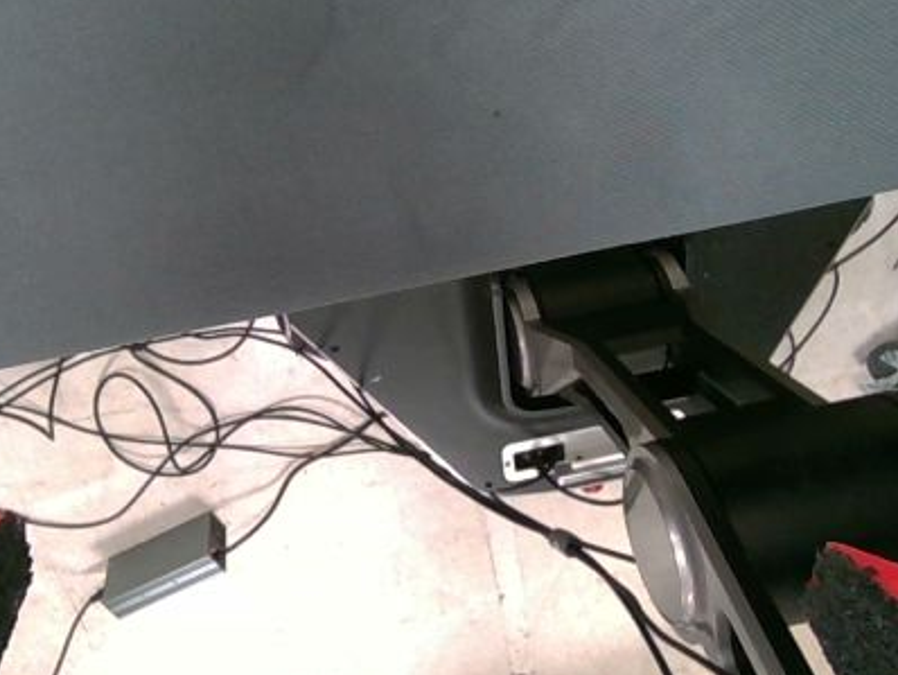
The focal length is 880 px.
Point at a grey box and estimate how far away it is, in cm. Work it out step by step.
Location: (177, 558)
Opposite edges: (104, 592), (225, 536)
Span in the image = √((225 - 104)² + (592 - 536)²) = 133 px
Actual span ≈ 22.7 cm
Distance = focal length × actual span / span in the image = 880 × 22.7 / 133 = 150.2 cm
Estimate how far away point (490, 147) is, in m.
0.21
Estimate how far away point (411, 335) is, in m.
0.91
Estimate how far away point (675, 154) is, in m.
0.21
